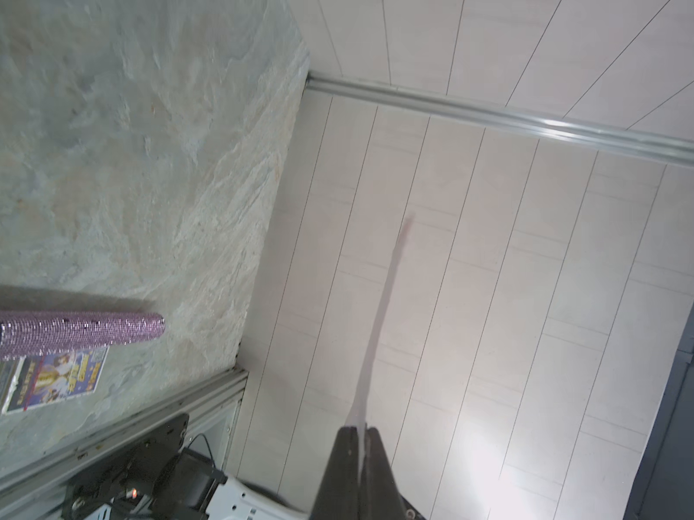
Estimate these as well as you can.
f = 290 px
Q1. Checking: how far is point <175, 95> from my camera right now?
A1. 395mm

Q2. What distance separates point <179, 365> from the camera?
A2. 526mm

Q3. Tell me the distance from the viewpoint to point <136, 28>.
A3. 334mm

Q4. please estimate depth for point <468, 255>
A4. 651mm

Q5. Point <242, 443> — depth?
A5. 772mm

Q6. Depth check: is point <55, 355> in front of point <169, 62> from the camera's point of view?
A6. yes

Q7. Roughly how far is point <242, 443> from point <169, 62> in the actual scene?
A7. 795mm

